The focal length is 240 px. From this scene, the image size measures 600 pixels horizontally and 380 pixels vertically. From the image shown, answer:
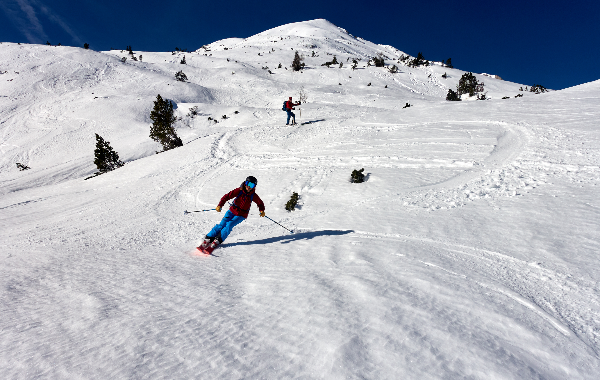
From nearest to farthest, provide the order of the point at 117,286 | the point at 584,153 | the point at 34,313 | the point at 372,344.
the point at 372,344
the point at 34,313
the point at 117,286
the point at 584,153

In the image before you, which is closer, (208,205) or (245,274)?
(245,274)

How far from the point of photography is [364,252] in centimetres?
391

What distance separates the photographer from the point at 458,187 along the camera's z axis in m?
6.14

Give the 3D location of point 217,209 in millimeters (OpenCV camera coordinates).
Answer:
(-1739, 409, 5051)

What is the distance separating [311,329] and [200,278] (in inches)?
78.6

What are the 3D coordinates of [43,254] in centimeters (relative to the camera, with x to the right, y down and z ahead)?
(-511, 129, 477)

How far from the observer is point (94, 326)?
217 cm

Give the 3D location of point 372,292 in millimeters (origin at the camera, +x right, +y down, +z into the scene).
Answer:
(817, 1144, 2686)

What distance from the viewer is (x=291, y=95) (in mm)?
29500

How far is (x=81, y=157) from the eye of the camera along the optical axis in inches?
739

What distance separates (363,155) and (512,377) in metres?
8.23

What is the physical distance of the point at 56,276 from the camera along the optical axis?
346 cm

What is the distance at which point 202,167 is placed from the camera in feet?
36.6

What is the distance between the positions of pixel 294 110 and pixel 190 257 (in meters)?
14.0

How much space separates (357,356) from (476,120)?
13062 mm

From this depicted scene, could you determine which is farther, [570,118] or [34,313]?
[570,118]

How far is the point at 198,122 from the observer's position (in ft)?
80.4

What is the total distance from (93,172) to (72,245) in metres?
15.2

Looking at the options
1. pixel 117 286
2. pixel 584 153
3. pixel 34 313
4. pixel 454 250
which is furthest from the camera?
pixel 584 153

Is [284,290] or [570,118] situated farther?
[570,118]

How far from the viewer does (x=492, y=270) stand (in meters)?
3.18

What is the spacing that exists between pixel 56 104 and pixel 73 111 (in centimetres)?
334
